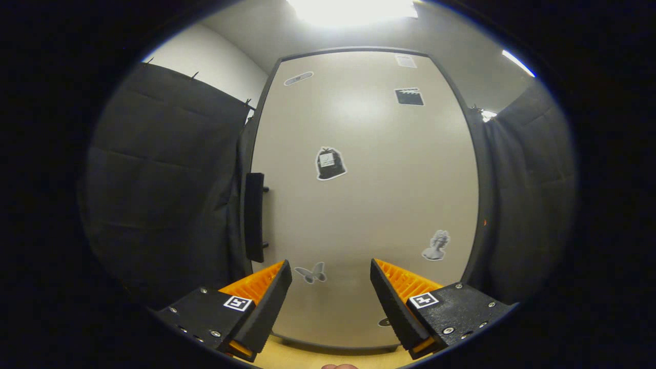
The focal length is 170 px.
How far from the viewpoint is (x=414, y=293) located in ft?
0.25

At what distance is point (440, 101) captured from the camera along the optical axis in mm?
178

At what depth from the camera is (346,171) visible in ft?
0.69

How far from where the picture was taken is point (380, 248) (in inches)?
7.33

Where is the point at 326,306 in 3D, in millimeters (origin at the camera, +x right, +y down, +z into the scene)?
(-4, 208, 191)

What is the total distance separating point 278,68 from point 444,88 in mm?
368

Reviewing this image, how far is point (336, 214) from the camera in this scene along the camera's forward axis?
206mm

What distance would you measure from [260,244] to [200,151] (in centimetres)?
84.8

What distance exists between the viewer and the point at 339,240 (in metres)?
0.20

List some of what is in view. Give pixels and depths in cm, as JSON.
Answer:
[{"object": "tall beige cabinet door", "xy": [369, 205], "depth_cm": 19.7}, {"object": "black bar handle", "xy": [254, 216], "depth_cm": 19.9}]

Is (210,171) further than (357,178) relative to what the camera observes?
Yes

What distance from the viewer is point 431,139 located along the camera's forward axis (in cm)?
18.1

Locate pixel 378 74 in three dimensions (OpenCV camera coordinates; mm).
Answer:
(88, -231, 214)

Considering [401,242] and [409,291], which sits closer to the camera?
[409,291]

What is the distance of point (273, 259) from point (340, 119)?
260 mm

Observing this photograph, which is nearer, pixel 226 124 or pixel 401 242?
pixel 401 242

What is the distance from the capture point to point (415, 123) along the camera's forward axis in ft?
0.62

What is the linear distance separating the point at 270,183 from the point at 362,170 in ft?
0.45
